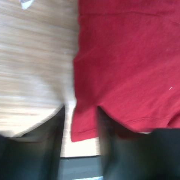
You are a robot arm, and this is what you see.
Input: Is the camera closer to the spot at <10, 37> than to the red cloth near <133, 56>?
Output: Yes.
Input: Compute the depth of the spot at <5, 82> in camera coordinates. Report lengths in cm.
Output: 11.6 cm.
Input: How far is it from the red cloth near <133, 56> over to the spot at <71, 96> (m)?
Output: 0.067 m.
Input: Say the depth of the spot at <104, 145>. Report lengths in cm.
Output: 9.8 cm.
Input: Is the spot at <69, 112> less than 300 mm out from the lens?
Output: Yes.
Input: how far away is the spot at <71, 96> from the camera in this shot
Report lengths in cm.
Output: 14.3 cm.
